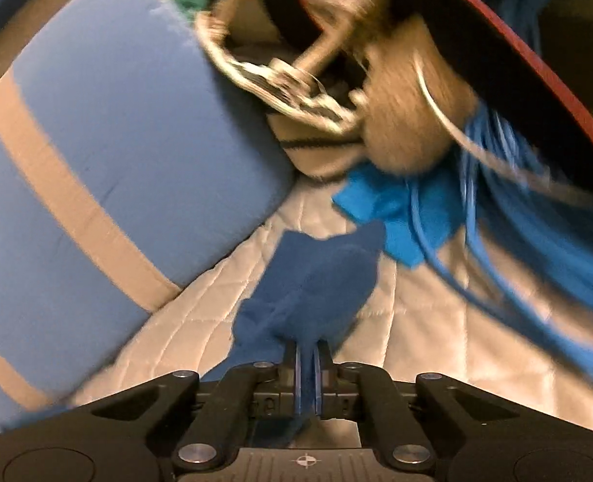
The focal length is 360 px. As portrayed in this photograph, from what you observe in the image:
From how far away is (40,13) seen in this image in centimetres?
32.0

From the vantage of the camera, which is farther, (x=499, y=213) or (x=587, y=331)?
(x=499, y=213)

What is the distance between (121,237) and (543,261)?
0.315 metres

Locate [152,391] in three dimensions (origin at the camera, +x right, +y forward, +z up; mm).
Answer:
(-35, 77, -35)

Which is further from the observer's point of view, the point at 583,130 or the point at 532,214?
the point at 532,214

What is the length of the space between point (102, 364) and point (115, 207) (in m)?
0.167

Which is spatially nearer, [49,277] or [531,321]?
[531,321]

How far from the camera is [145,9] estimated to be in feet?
0.899

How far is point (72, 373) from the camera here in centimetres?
32.0

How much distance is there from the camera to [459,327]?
6.55 inches

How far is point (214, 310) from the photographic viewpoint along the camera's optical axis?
27.9cm

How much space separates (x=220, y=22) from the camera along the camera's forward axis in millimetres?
294

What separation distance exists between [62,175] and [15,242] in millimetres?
84

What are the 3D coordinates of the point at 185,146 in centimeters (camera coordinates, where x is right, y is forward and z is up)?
(-9.6, 29.9, 8.2)

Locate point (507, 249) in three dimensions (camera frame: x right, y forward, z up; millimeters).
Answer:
(111, 170, -3)

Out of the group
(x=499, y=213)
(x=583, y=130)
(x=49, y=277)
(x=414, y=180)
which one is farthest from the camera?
(x=49, y=277)

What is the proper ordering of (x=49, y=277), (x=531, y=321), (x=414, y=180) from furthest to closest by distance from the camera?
(x=49, y=277) → (x=414, y=180) → (x=531, y=321)

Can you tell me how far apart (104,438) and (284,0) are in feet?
0.959

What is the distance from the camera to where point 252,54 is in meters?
0.285

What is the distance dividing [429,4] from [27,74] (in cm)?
34.7

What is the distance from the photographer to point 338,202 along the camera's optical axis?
0.278 m

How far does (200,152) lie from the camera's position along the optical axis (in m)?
0.304
